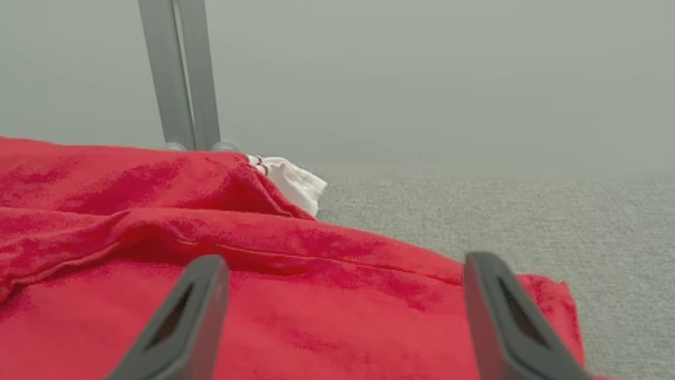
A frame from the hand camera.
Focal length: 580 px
Q1. Where along the depth axis is the garment near (x=335, y=371), counting from the camera?
a. 22.4 cm b. 14.1 cm
A1. a

Q2. Camera-to-spot at pixel (x=23, y=281) range?
a. 26.0 cm b. 4.4 cm c. 7.9 cm d. 14.4 cm
A2. a

Q3. Looking at this photo, would you say the spot at pixel (x=506, y=182) is nearer to the camera than the spot at pixel (x=499, y=346)?
a. Yes b. No
A3. b

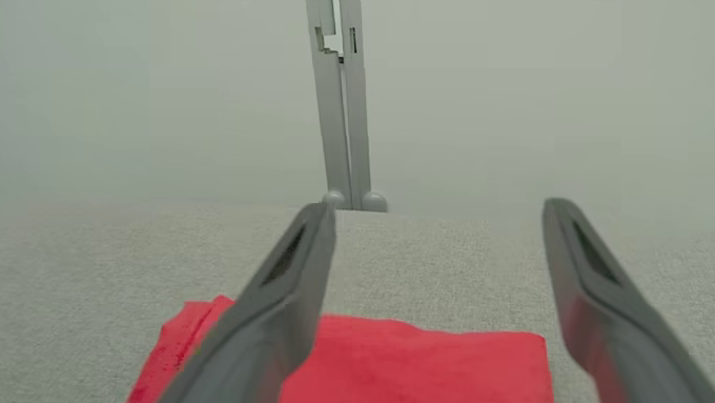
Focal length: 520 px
Q4. Where along the depth axis is the spot at pixel (x=445, y=289), counting from the camera?
a. 11.3 cm b. 37.8 cm c. 20.6 cm
A4. b

Q5. Camera-to-spot at pixel (x=424, y=270) range?
a. 40.3 cm b. 20.6 cm
A5. a

Q6. Looking at this photo, would you say the spot at pixel (x=320, y=232) is nearer to the camera than the spot at pixel (x=217, y=268)?
a. No b. Yes
A6. b

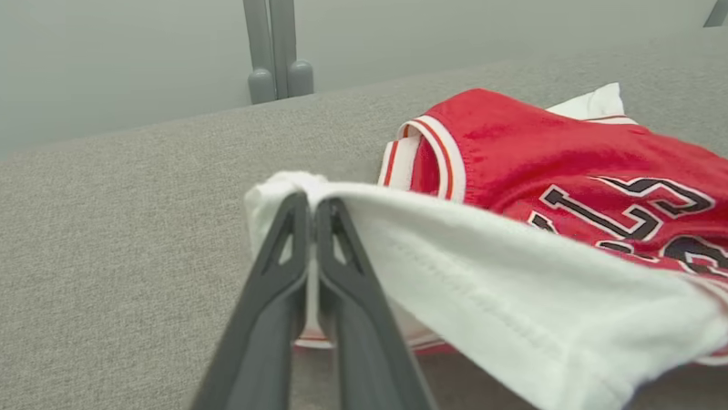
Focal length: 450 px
Q7. Where along the depth axis is the spot at pixel (x=126, y=357), counting from the camera?
a. 55.9 cm b. 34.7 cm c. 13.4 cm d. 21.6 cm
A7. d

Q8. Camera-to-spot at pixel (x=229, y=239) range?
a. 5.5 cm b. 16.0 cm c. 27.2 cm d. 9.4 cm
A8. c

Q9. Looking at this photo, would you say the spot at pixel (x=576, y=228) is nearer to the camera than the spot at pixel (x=2, y=356)?
a. No b. Yes
A9. a

